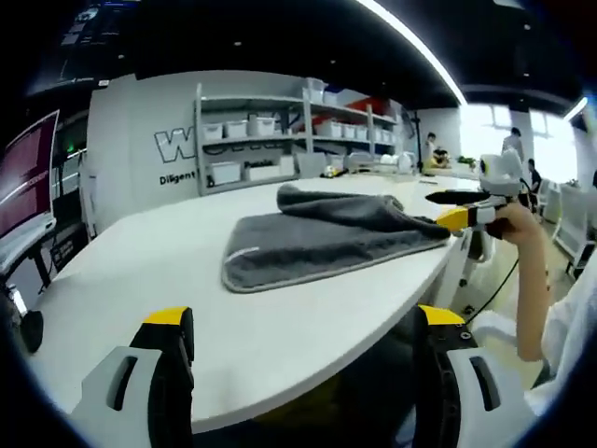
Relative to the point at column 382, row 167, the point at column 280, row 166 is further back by five feet.
